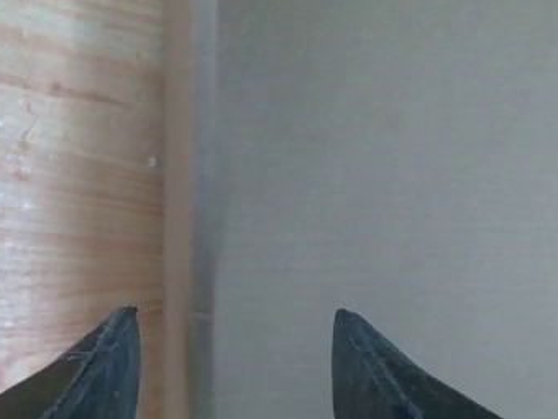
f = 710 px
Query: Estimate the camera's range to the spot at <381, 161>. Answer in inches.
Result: 8.5 inches.
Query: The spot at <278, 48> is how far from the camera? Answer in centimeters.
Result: 20.4 centimeters.
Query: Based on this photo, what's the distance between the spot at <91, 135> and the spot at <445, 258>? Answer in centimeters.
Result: 11.3 centimeters.
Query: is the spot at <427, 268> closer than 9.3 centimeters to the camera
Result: No.
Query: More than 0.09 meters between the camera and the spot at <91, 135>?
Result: Yes.
